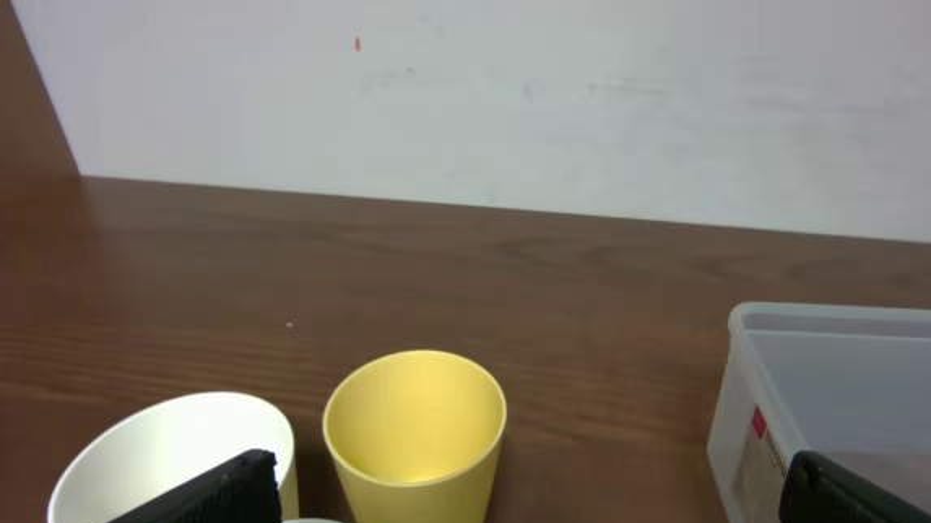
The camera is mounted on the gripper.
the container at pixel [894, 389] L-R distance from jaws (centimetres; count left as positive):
-21.6
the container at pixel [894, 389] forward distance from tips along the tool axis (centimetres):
17.9
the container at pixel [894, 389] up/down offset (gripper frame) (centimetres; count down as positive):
11.1
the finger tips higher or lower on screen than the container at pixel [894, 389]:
lower
